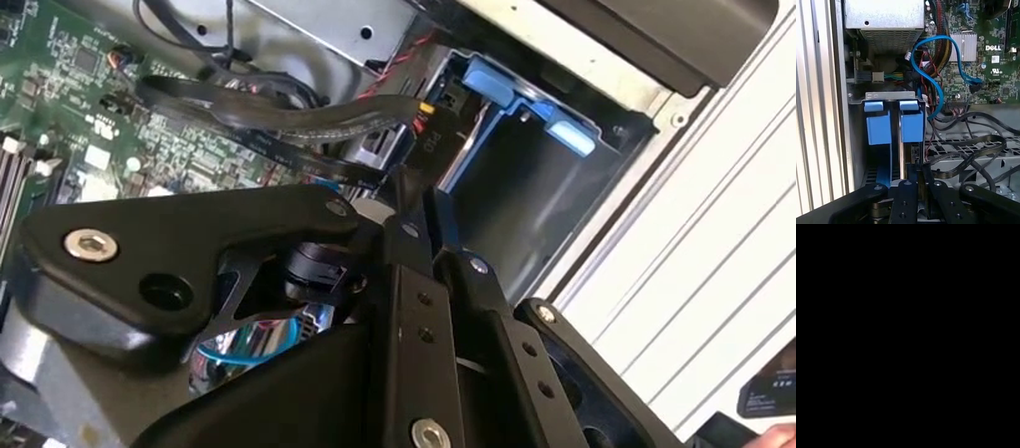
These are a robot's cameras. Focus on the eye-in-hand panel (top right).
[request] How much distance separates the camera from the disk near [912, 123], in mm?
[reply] Estimated at 169 millimetres.
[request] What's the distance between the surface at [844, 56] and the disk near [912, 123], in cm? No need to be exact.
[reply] Estimated: 8 centimetres.
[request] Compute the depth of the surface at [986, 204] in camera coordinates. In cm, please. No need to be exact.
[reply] It's about 9 centimetres away.
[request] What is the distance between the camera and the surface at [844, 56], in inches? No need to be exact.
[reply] 6 inches, roughly.
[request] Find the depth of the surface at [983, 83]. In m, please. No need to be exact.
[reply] About 0.31 metres from the camera.
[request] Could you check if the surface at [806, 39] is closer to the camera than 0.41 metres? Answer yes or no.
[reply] Yes.
